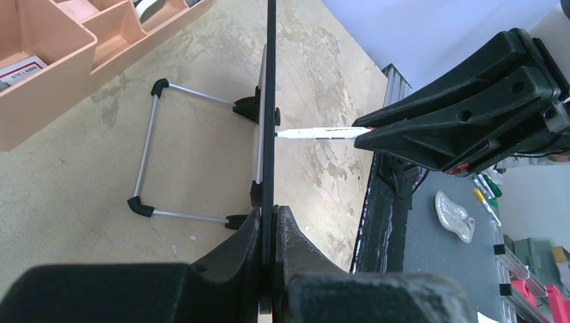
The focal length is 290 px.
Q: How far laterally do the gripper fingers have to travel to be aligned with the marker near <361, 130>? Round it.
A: About 7 centimeters right.
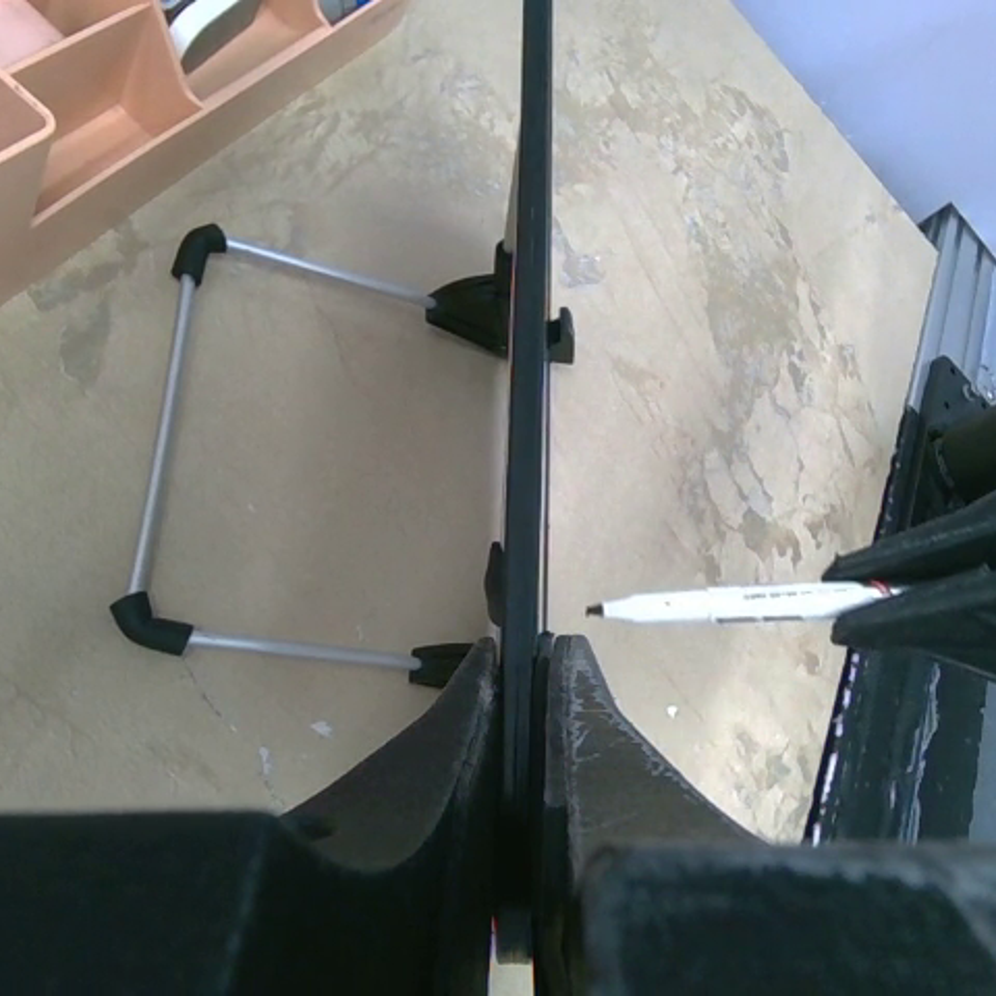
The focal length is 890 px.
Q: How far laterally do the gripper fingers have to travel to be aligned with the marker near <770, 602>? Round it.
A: About 6 centimeters right.
